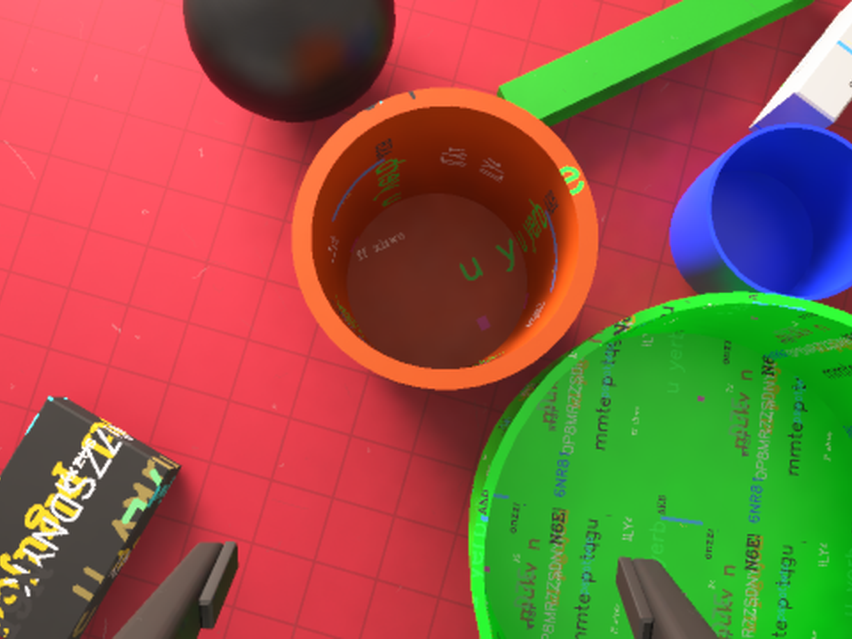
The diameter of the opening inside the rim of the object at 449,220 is 7 cm.
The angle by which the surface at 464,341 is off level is 0 degrees.
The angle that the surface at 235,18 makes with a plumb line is 54 degrees.
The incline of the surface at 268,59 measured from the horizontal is 50 degrees.
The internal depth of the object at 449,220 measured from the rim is 8 cm.
